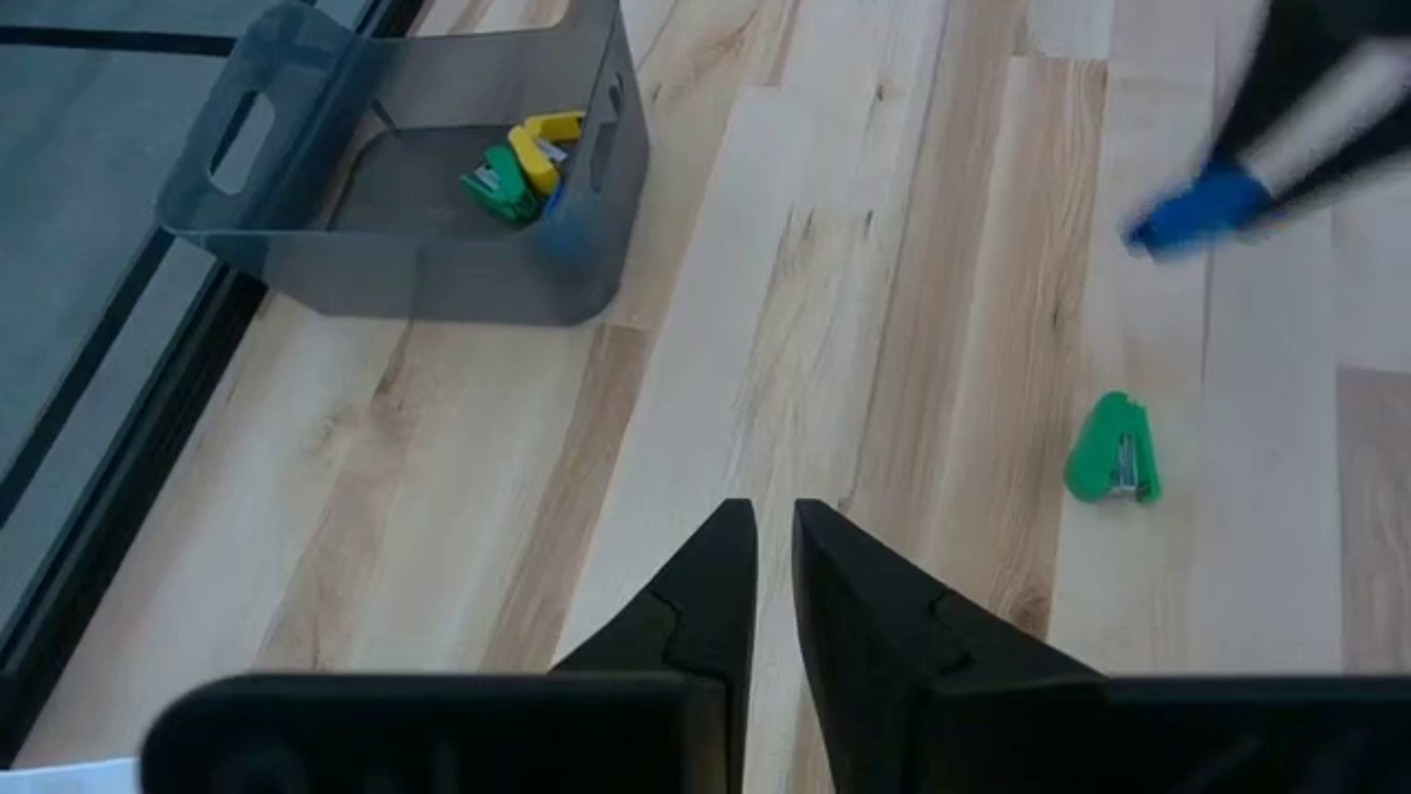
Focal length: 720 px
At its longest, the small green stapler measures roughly 1.5 in.
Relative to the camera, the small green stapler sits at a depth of 10.0 in.
